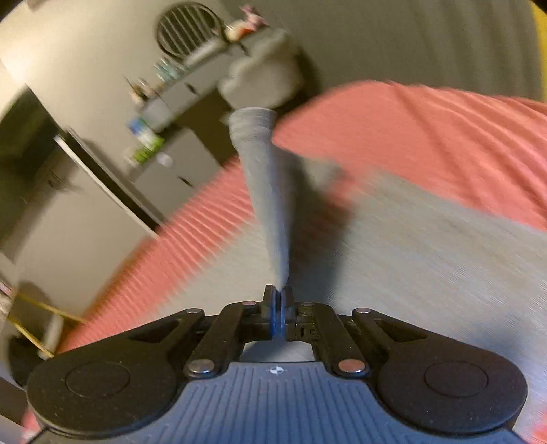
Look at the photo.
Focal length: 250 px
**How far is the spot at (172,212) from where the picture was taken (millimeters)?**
That's 1247 mm.

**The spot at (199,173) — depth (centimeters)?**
The camera is 125.5 cm from the spot at (199,173).

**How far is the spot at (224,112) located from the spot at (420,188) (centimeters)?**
It's about 128.2 cm.

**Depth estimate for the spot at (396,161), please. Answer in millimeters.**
The depth is 252 mm.

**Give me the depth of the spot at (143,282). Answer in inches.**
The camera is 14.7 in from the spot at (143,282).

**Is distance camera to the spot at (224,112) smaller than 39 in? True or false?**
False.

